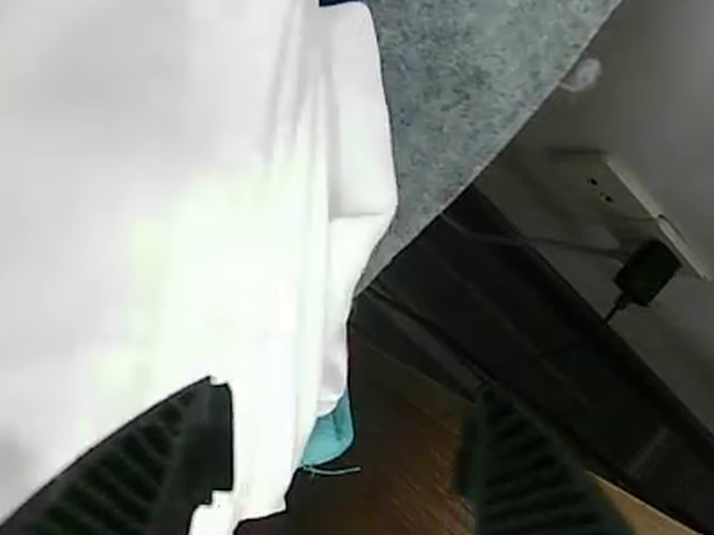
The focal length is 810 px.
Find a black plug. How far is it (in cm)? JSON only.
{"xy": [645, 271], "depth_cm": 85.0}
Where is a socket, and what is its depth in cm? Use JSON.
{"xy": [618, 197], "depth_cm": 83.3}
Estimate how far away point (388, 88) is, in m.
0.252
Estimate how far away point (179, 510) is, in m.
0.110
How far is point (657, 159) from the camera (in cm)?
74.9
